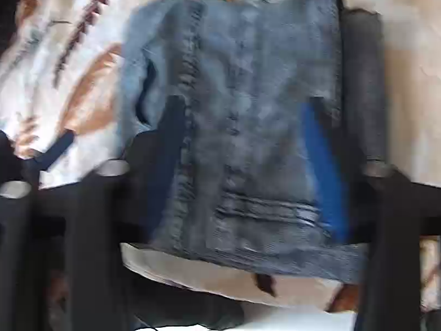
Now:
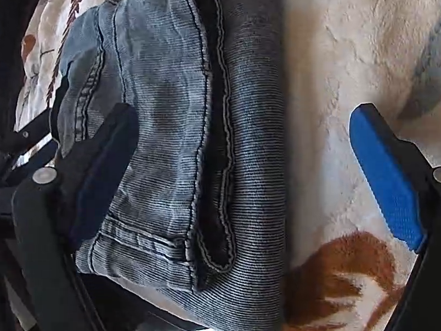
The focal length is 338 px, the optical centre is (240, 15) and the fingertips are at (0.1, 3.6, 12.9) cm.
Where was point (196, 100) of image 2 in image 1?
[327, 97]
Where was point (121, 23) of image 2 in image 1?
[252, 22]
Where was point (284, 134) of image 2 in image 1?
[387, 130]
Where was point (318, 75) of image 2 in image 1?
[412, 95]
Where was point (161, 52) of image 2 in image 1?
[289, 54]
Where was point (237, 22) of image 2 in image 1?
[360, 47]
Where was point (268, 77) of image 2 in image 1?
[382, 90]
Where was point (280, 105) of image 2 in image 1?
[387, 110]
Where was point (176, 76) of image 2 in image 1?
[304, 76]
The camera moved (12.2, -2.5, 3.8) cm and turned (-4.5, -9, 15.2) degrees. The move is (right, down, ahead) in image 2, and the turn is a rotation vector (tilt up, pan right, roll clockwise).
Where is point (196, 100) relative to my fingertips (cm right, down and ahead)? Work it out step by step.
Match in image 1: (327, 97)
Lens distortion: small
With the camera's turn undone = (327, 97) rotated by (4.5, 9, -15.2) degrees = (401, 40)
Disparity in x = 401 − 196 = 205 px
Pixels from centre = 401 − 240 = 161 px
Depth = (focal length × move right − pixels from centre × move ahead) / disparity = (338 × 12.2 − 161 × 3.8) / 205 = (4123.6 − 611.8) / 205 = 3511.8 / 205 = 17.1 cm
Right of the camera = (x − centre x) × depth / focal length = (196 − 240) × 17.1 / 338 = -2.2 cm
Down from the camera = (y − centre y) × depth / focal length = (100 − 15) × 17.1 / 338 = 4.3 cm
From the fingertips = (right, down, depth) − fingertips = (-2.2, 4.3, 17.1) − (0.1, 3.6, 12.9) = (-2.3, 0.7, 4.2) cm
Would the fingertips close on that exact spot? no
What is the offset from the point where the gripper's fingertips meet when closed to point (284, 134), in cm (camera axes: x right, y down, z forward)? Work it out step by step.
Match in image 1: (387, 130)
Lens distortion: too large to triangulate
Estimated depth ≈ 14.9 cm
Right of the camera ≈ 2.0 cm
Down from the camera ≈ 5.5 cm
From the fingertips = (right, down, depth) − fingertips = (2.0, 5.5, 14.9) − (0.1, 3.6, 12.9) = (1.9, 1.9, 2.0) cm
Would the fingertips close on that exact spot? no
